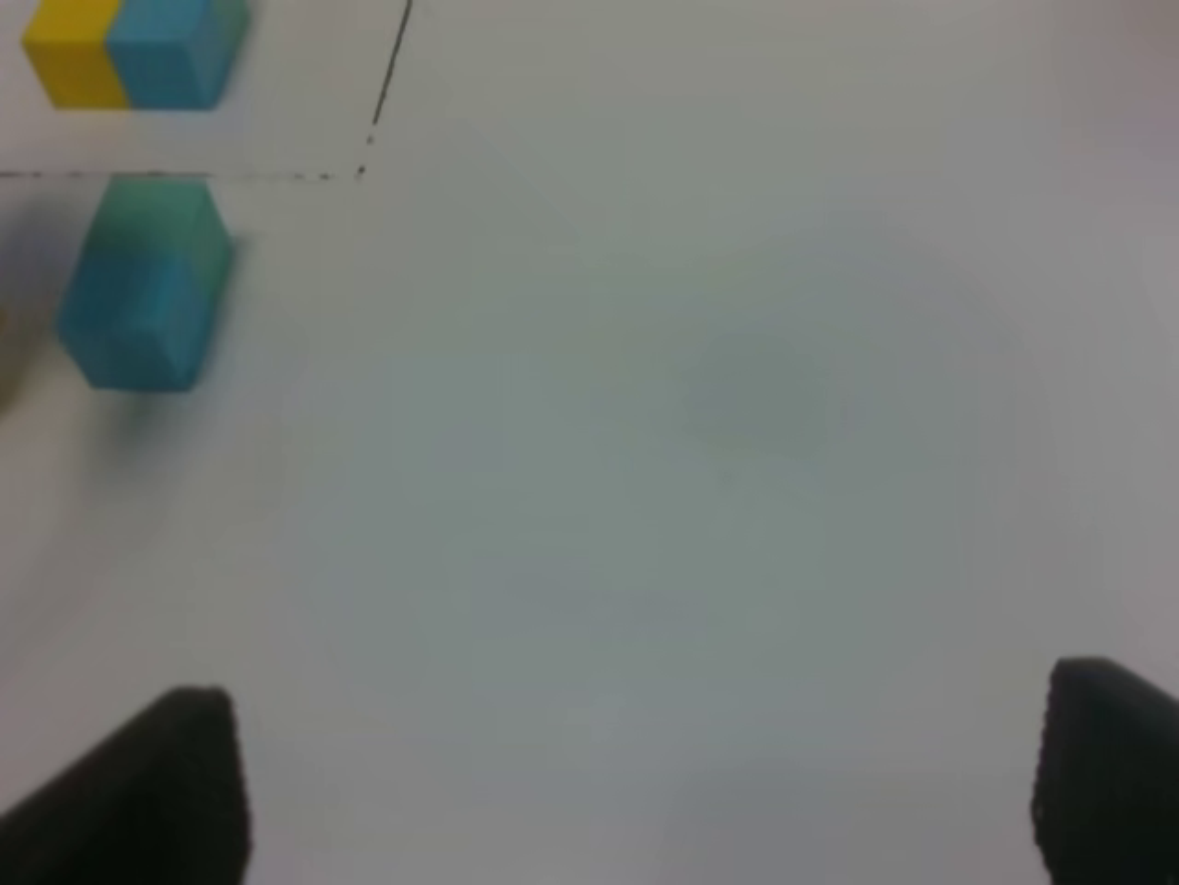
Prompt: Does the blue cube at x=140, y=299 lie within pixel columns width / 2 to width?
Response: No.

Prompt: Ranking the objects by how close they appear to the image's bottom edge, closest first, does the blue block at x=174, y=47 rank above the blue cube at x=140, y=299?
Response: No.

